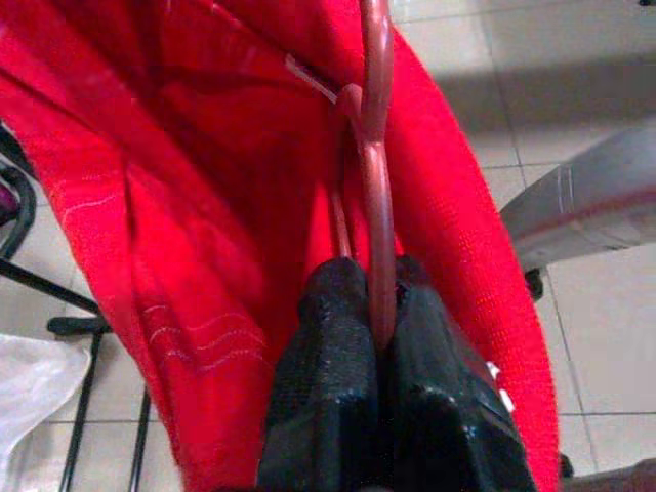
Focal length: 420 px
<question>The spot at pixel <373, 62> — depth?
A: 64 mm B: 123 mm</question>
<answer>A: 64 mm</answer>
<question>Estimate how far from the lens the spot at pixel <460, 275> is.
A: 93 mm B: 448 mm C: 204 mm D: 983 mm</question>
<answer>A: 93 mm</answer>
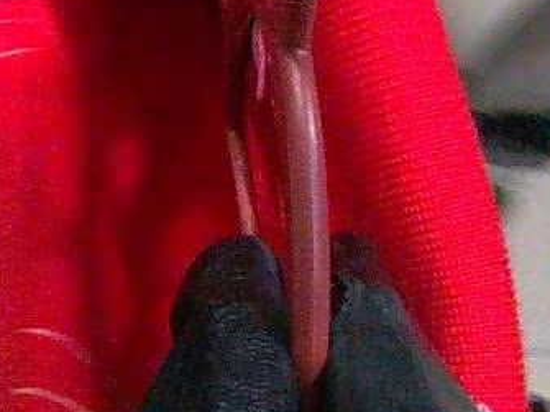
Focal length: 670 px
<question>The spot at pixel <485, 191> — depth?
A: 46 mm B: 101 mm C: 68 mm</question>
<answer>B: 101 mm</answer>
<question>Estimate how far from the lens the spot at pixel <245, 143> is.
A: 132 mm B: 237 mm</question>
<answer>A: 132 mm</answer>
